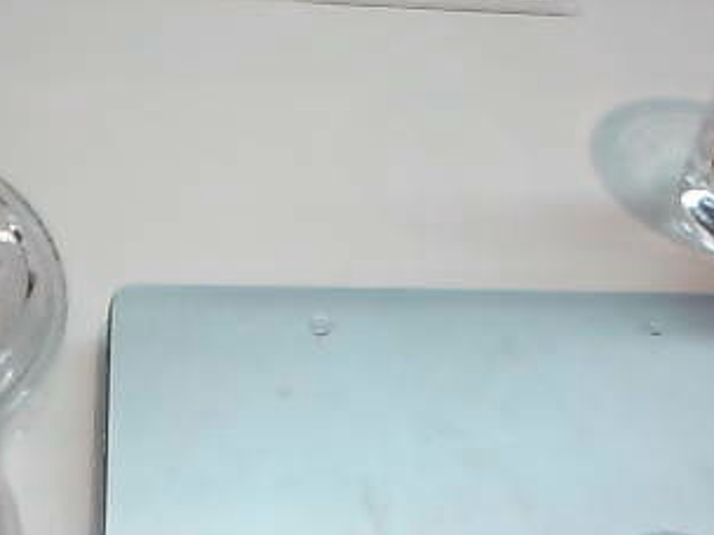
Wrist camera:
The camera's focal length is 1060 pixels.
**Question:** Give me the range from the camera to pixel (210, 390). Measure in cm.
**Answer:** Approx. 33.1 cm

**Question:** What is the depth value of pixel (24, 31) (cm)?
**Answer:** Approx. 47.2 cm

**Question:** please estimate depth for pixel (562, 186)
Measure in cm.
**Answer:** Approx. 46.3 cm

